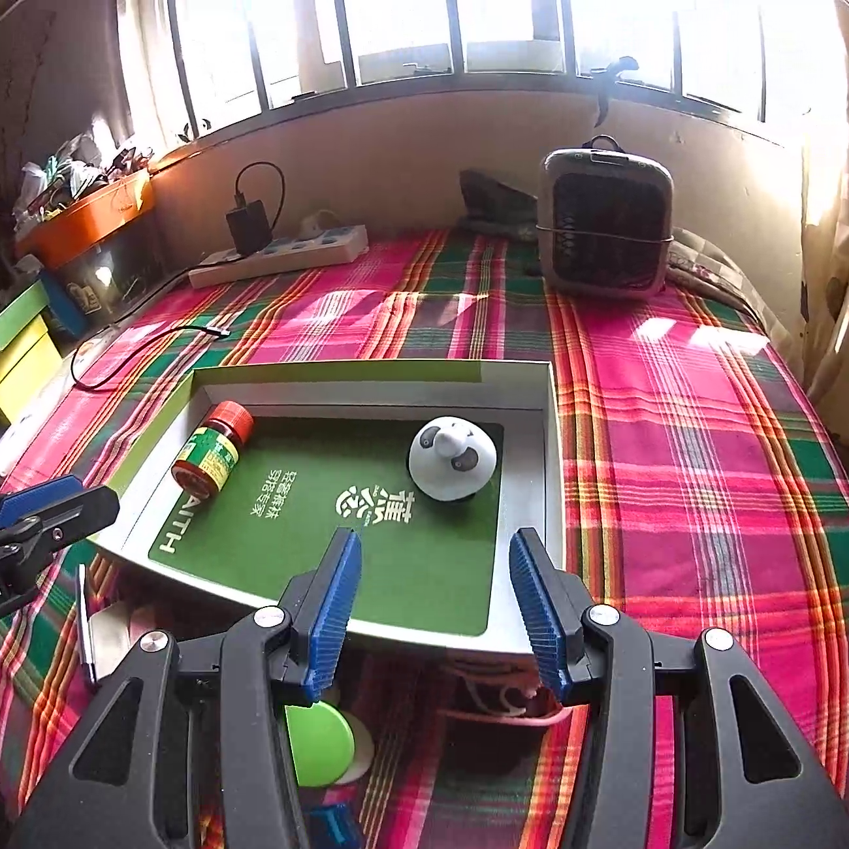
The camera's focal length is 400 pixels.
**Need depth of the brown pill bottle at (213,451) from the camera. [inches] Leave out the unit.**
7.9

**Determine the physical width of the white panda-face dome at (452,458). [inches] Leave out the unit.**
1.7

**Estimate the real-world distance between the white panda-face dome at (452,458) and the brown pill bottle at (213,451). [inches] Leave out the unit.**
5.2

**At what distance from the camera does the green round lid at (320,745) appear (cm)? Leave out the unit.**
10.0

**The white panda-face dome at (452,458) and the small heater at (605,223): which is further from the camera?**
small heater

